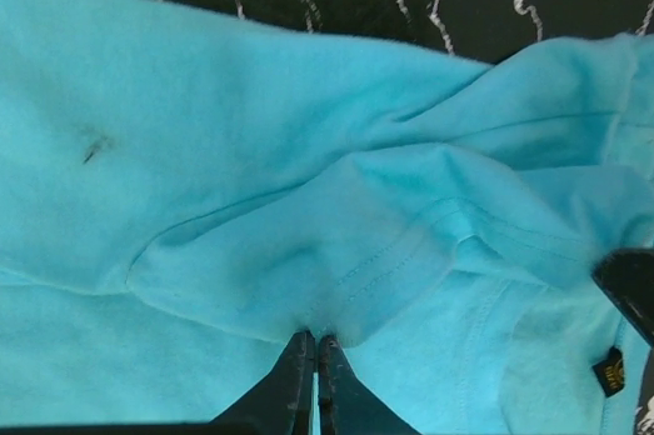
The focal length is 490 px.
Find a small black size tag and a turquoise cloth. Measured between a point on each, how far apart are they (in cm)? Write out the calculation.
Small black size tag: at (610, 371), depth ≈ 21.9 cm
Turquoise cloth: at (168, 188), depth ≈ 15.8 cm
Difference across the image ≈ 19.4 cm
Depth difference = 21.9 - 15.8 = 6.1 cm
Distance = √(difference across the image² + depth difference²) = √(19.4² + 6.1²) = 20.3 cm
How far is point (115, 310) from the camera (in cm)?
16.7
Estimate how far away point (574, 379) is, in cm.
22.2
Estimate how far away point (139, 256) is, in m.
0.158
